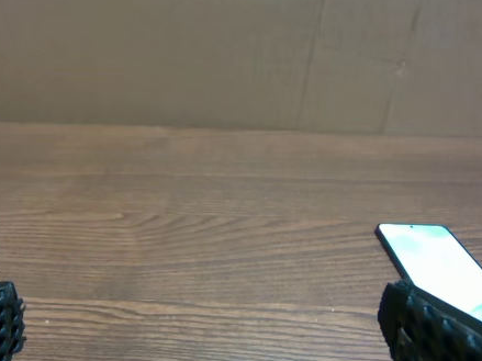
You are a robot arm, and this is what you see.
Input: Exercise: find the lateral displacement from the fingertips to the phone at x=432, y=259.
A) right by 226 mm B) left by 226 mm
Output: A) right by 226 mm
Input: Tool tip moves 90 mm along its heading. Still short of the phone at x=432, y=259 afterwards?
A) Yes B) No
Output: A) Yes
